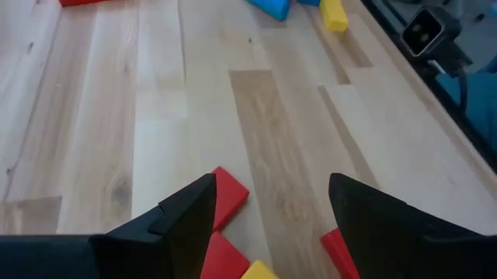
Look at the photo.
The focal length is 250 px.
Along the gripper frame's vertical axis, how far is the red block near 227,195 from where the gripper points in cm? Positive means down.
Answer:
+3.7
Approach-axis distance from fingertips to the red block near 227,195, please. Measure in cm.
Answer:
5.1
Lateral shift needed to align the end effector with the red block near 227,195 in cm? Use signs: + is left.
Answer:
+2.6
